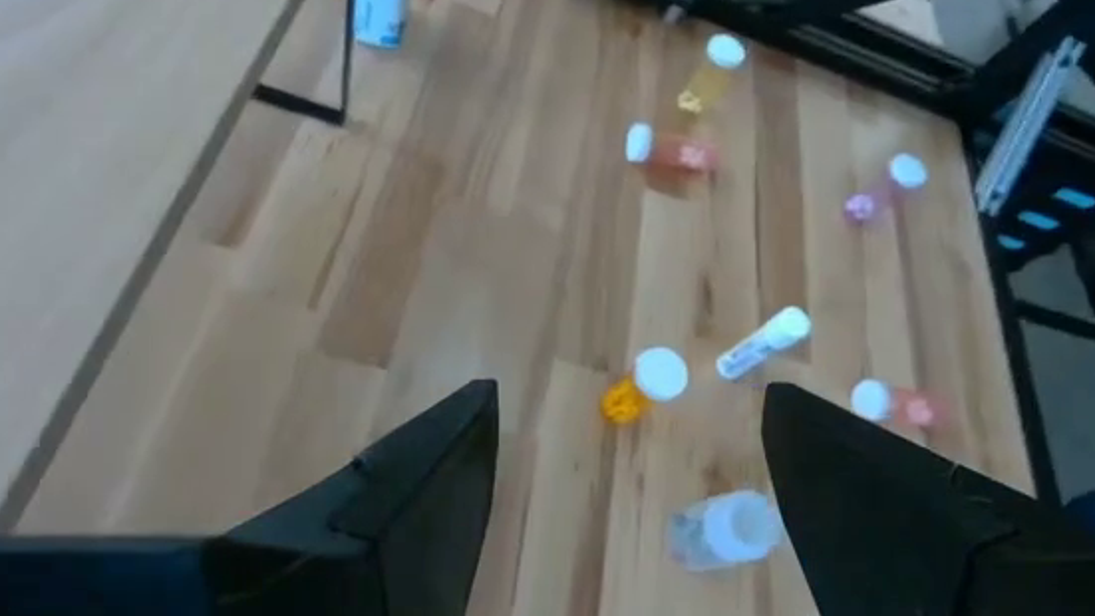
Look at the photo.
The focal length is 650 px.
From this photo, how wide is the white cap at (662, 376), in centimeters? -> That'd be about 2.7cm.
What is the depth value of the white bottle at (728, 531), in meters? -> Somewhere near 0.302m.
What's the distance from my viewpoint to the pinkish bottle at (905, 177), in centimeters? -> Looks like 46.4cm.
